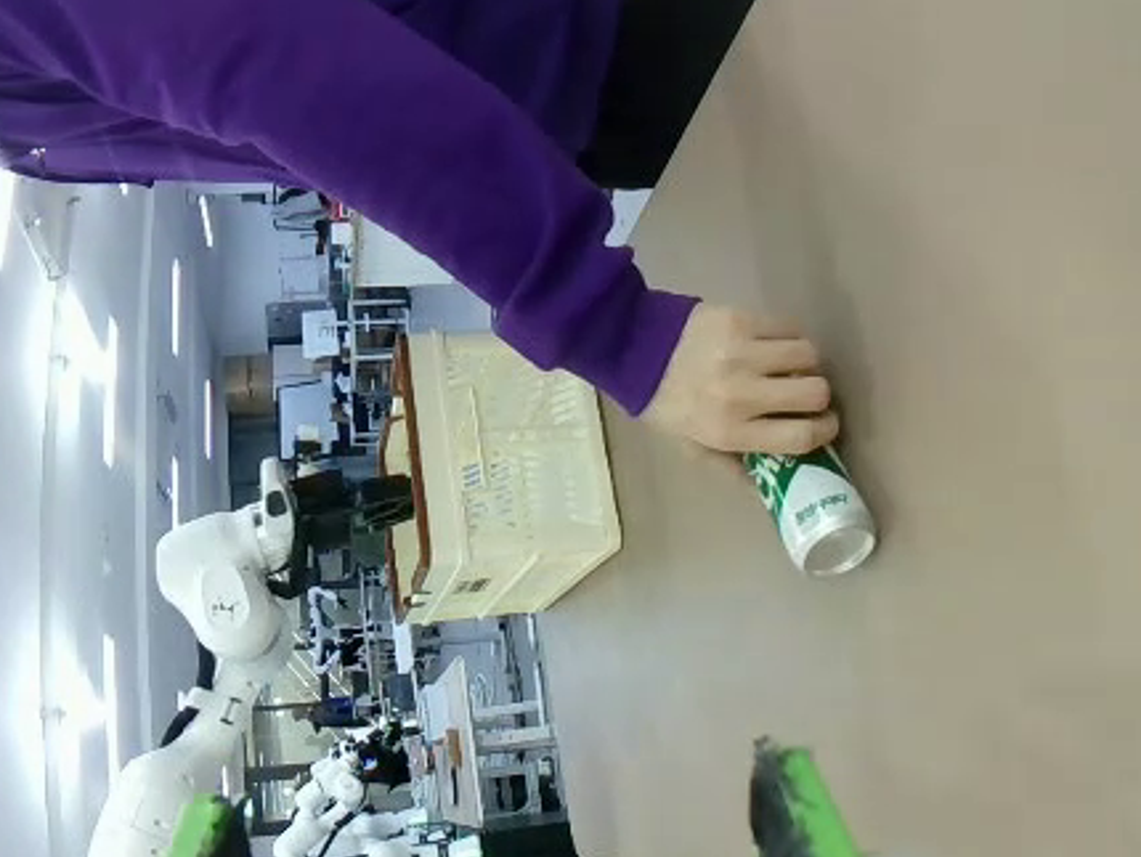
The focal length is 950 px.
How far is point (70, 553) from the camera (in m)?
4.56
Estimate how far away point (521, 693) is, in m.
4.75
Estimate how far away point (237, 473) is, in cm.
518.7
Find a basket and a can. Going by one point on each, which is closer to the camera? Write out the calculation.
Basket: at (497, 439), depth ≈ 96.4 cm
Can: at (826, 531), depth ≈ 50.6 cm
Depths: 50.6 < 96.4
Answer: can
